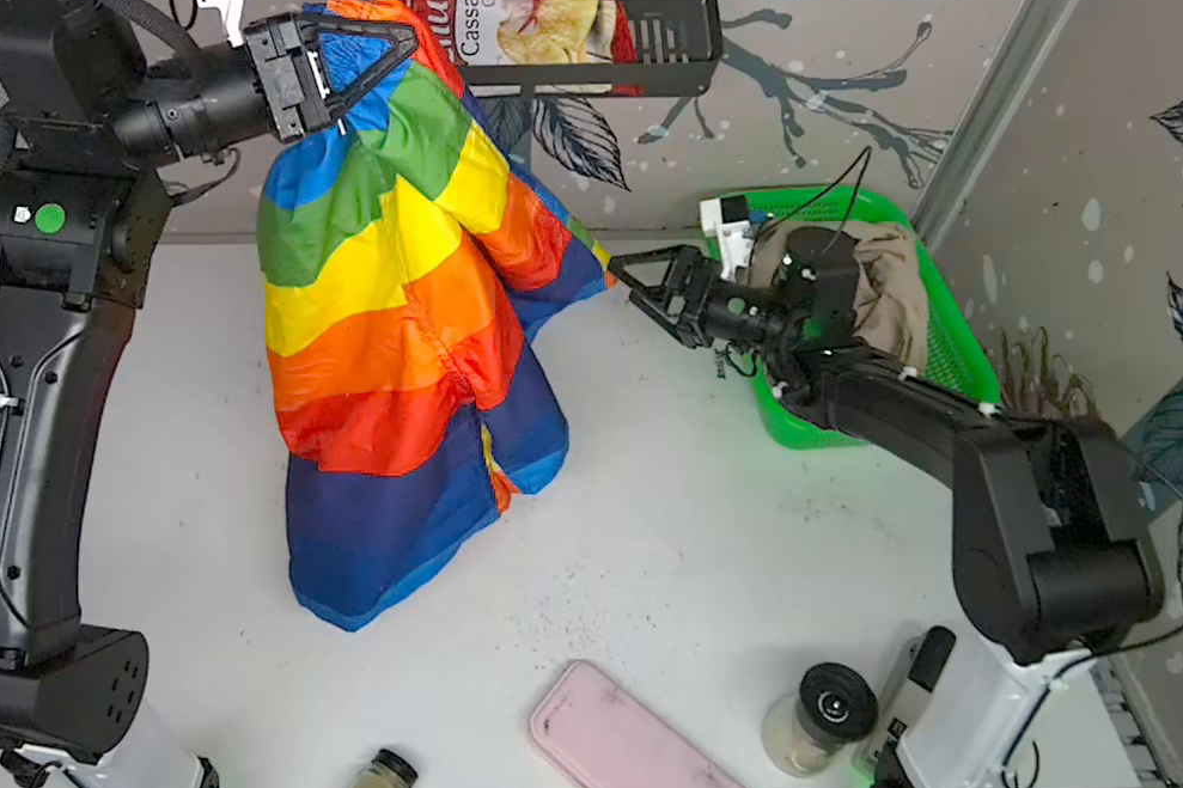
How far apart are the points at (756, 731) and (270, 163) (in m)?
0.68
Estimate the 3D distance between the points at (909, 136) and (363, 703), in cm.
99.4
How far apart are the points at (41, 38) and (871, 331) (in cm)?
93.7
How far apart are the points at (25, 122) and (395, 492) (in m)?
0.40
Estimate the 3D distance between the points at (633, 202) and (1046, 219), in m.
0.50
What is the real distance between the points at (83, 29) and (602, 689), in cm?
70.4
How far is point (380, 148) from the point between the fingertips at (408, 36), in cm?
7.1
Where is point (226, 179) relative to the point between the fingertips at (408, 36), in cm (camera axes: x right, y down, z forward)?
-11.0, 9.0, -1.0
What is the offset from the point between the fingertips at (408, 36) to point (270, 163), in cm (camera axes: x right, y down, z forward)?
-11.1, 5.9, 11.6
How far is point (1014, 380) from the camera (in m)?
1.09
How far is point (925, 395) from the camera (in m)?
0.63
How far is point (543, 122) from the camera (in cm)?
117.3
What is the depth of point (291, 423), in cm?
78.8
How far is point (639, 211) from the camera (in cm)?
127.4
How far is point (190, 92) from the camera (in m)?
0.48
